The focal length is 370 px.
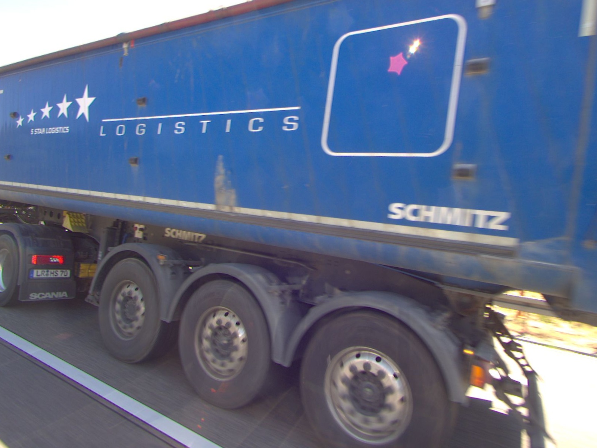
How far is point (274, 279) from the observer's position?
350cm

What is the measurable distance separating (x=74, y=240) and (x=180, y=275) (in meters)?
1.88

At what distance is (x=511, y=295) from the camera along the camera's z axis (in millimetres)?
2301

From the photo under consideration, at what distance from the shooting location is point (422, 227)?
2.15 m

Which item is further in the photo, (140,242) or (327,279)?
(140,242)

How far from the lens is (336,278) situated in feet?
9.99

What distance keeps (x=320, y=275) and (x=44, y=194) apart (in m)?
4.79

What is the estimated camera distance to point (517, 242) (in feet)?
6.36

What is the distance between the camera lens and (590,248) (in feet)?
5.76

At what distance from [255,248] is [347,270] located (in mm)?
1111

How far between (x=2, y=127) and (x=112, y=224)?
3.93 metres

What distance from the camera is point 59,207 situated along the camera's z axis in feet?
15.1

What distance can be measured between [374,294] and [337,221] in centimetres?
79

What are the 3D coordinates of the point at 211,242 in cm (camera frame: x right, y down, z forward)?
(-92, 19, 389)

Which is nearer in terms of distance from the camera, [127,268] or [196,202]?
[196,202]

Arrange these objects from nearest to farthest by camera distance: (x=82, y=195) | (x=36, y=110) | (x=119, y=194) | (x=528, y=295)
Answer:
1. (x=528, y=295)
2. (x=119, y=194)
3. (x=82, y=195)
4. (x=36, y=110)

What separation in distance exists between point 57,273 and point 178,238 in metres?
1.57

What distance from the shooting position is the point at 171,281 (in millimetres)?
3700

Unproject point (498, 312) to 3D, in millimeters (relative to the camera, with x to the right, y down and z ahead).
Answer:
(1338, 568, 2438)

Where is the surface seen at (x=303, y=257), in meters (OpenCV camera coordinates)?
(0.04, 0.29, 3.34)

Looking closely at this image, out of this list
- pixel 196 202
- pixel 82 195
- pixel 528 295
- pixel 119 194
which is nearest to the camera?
pixel 528 295

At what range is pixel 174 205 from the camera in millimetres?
3425

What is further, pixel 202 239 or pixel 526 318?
pixel 202 239
